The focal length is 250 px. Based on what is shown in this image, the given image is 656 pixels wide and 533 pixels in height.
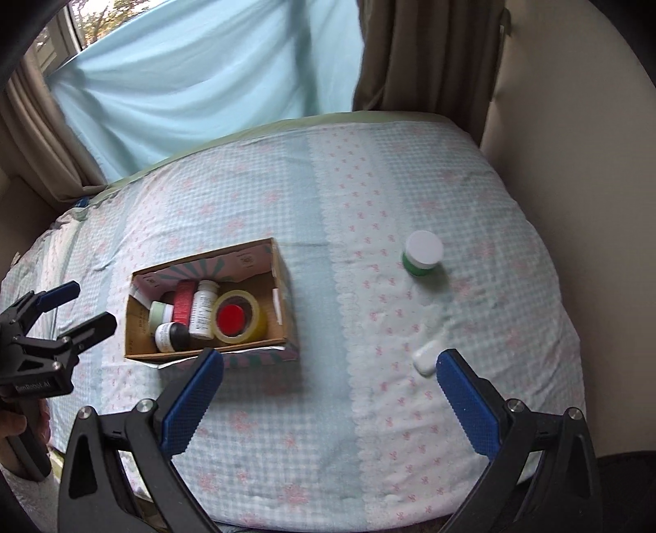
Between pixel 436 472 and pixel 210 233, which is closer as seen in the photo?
pixel 436 472

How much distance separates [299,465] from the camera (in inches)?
12.77

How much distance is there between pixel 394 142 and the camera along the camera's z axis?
603 mm

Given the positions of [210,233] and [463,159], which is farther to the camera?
[463,159]

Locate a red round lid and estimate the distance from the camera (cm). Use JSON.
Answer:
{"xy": [230, 320], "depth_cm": 40.3}

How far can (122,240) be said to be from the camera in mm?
560

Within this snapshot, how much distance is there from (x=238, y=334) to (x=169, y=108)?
0.979 metres

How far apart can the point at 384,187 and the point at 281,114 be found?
65.3 centimetres

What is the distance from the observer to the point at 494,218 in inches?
19.05

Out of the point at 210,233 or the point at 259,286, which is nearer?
the point at 259,286

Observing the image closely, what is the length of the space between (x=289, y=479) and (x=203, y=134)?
3.933 feet

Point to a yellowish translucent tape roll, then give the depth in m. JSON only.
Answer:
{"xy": [250, 324], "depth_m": 0.407}

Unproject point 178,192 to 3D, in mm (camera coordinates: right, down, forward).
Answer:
(-435, -254, 605)

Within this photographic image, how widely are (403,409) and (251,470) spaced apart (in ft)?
0.914

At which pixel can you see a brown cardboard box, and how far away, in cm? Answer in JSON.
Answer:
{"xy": [283, 283], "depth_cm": 39.5}

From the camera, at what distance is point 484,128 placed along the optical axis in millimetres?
685

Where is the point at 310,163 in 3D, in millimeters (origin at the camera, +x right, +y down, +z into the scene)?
(-46, -298, 590)

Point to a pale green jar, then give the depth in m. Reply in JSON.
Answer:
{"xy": [158, 313], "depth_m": 0.385}

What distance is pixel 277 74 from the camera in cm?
68.7

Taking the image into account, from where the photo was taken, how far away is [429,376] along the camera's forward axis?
14.68 inches

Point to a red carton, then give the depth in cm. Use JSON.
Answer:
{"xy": [183, 306], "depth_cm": 41.6}

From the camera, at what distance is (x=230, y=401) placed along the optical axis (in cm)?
38.0

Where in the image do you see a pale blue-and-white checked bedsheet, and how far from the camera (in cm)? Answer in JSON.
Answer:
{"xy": [369, 410], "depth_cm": 36.1}
